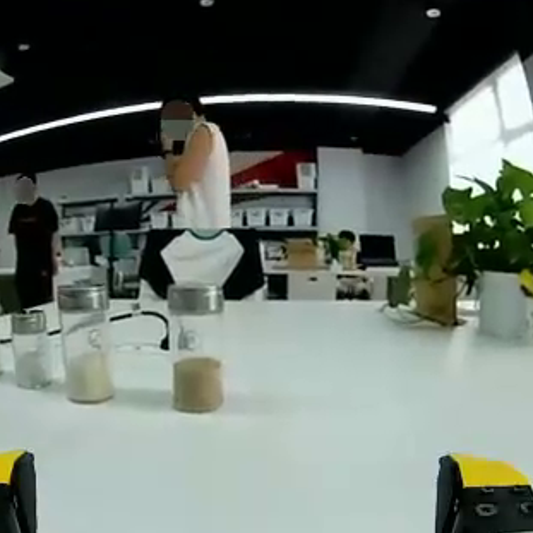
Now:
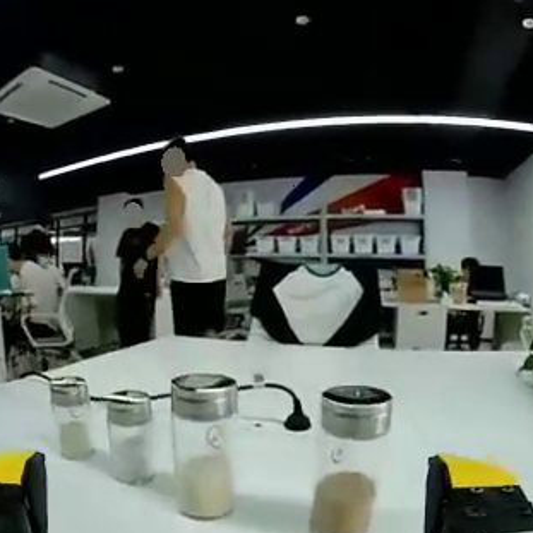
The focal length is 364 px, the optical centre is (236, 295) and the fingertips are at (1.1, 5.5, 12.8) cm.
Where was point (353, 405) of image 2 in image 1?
[191, 287]
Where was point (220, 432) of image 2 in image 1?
[99, 335]
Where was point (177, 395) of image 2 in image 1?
[60, 293]
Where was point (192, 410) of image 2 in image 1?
[73, 303]
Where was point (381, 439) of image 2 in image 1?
[216, 317]
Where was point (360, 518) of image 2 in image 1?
[212, 387]
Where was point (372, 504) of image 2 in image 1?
[221, 376]
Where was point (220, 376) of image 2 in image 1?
[97, 282]
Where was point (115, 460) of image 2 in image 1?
[18, 372]
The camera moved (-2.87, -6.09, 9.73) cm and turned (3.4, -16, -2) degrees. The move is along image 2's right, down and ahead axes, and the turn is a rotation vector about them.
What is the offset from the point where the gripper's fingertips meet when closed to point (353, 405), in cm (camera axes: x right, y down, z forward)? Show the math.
Match in image 1: (191, 287)
Lens distortion: too large to triangulate
Depth: about 22.5 cm
Right of the camera: about 7.8 cm
Down from the camera: about 7.3 cm
Offset = (right, down, depth) - fingertips = (7.8, 7.3, 22.5) - (1.1, 5.5, 12.8) = (6.7, 1.8, 9.7) cm
Between the fingers? no
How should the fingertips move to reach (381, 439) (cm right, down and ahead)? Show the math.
Match in image 1: (216, 317)
Lens distortion: too large to triangulate
Depth: about 22.6 cm
Right of the camera: about 10.1 cm
Down from the camera: about 10.1 cm
Offset = (right, down, depth) - fingertips = (10.1, 10.1, 22.6) - (1.1, 5.5, 12.8) = (9.0, 4.6, 9.8) cm
Between the fingers? no
